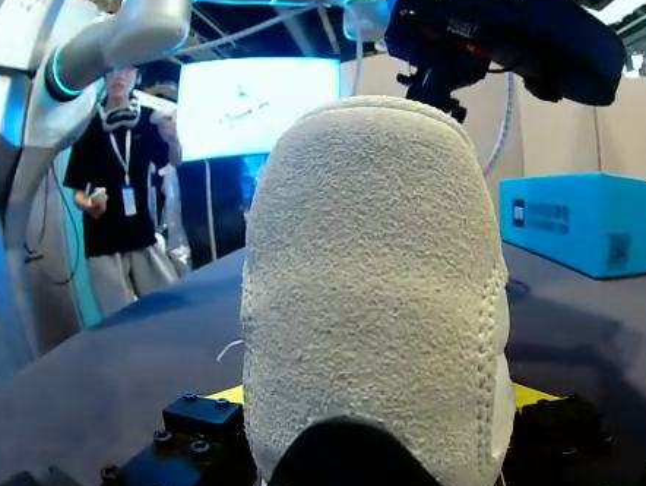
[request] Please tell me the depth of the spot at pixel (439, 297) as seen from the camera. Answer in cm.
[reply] Close to 4.3 centimeters.
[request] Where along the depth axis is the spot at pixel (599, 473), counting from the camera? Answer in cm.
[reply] It's roughly 3.1 centimeters from the lens.
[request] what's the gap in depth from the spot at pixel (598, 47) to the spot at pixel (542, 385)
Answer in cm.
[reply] The spot at pixel (542, 385) is farther by 6.5 centimeters.
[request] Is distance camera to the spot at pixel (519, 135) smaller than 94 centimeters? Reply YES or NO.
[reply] NO
